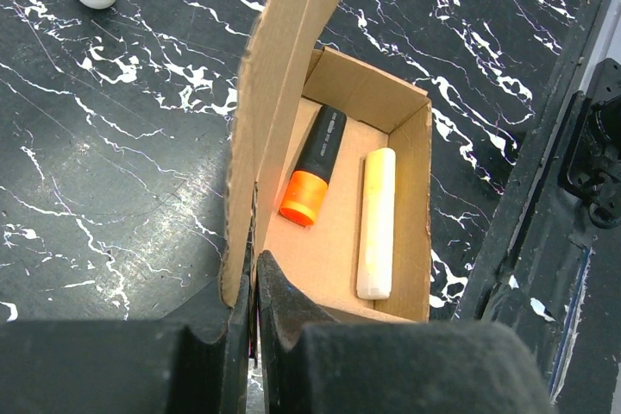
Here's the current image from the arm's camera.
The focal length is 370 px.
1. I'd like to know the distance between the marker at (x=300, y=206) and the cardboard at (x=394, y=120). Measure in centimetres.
11.6
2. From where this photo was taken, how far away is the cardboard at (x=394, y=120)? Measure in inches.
11.7
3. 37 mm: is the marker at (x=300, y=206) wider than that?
nope
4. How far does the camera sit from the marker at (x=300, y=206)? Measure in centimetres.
25.4
